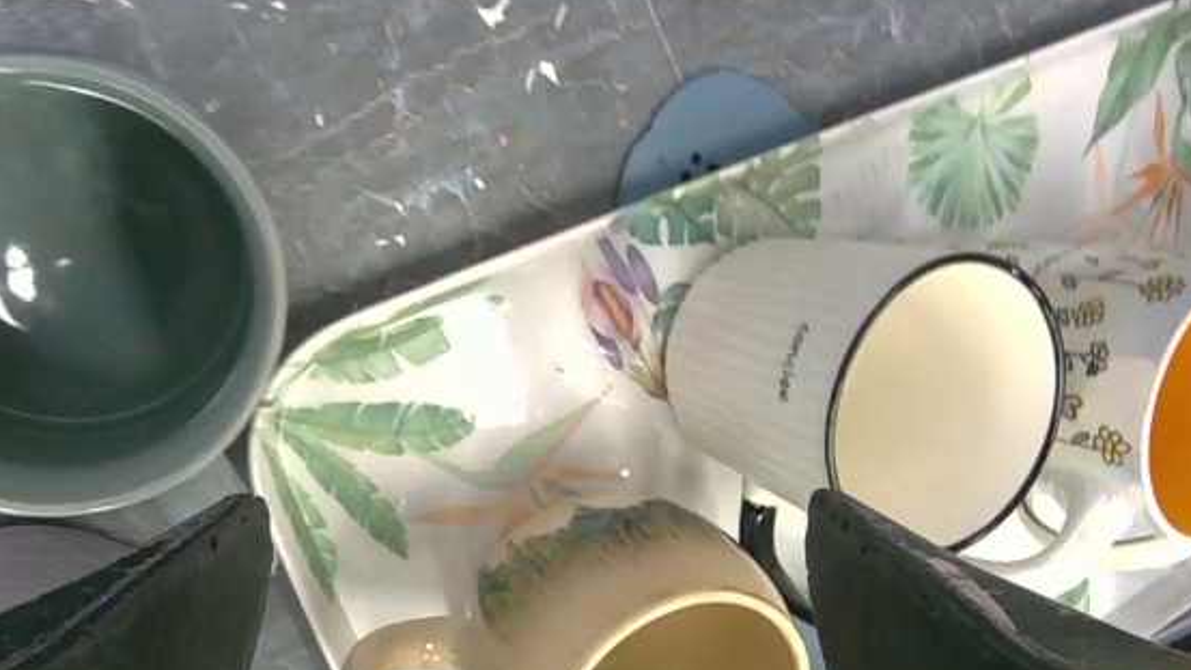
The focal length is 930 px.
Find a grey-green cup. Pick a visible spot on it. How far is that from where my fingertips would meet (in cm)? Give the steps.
Where the fingertips would meet: at (532, 507), depth ≈ 14.9 cm
Grey-green cup: at (37, 302), depth ≈ 25.5 cm
Ahead = object depth − fingertip depth = 25.5 − 14.9 = 10.6 cm
Right of the fingertips ≈ -13.8 cm
Down from the fingertips ≈ -4.3 cm
Distance = √(ahead² + right² + down²) = √(10.6² + (-13.8)² + (-4.3)²) = 17.9 cm
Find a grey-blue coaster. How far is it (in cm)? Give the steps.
Location: (722, 119)
Edge pixels: (685, 83), (718, 170)
Size in the image = √((718 − 685)² + (170 − 83)²) = 93 px
Physical size ≈ 3.2 cm
Distance = focal length × physical size ÷ size in the image = 930 × 3.2 ÷ 93 = 32.0 cm
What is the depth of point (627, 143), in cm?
31.6
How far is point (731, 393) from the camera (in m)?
0.290
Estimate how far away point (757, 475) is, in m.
0.296
